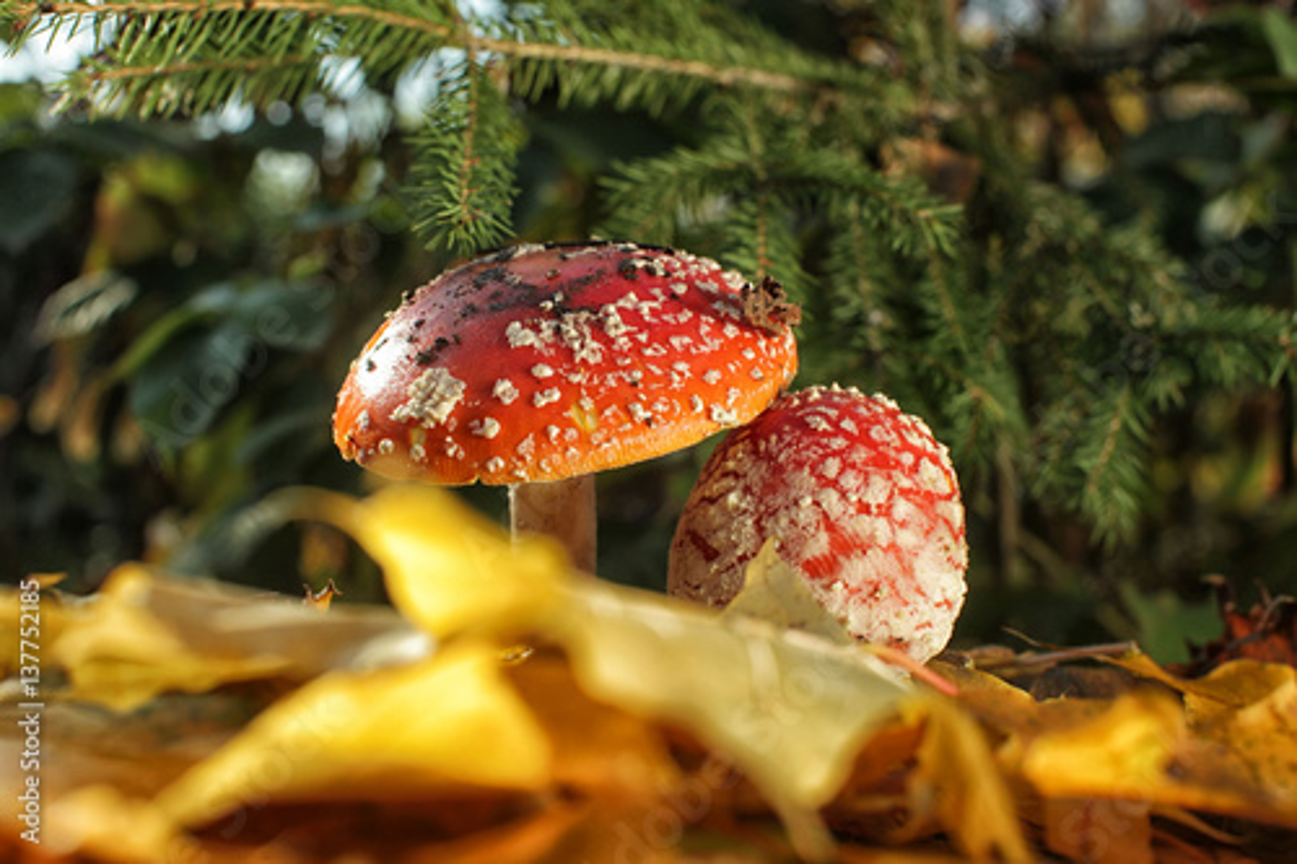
- Could you check which is nearer to the camera, the mushroom stem or the sunlit leaf at <377, 738>?
= sunlit leaf
- Say the depth of the fir branch at <465, 164>. I need it in cm. No need to be exact.
= 42
- In the real world, how wide is the mushroom stem? I need it in cm. No need to be exact.
= 2
- the fir branch at <465, 164> how wide
I need it in cm. No need to be exact.
= 3
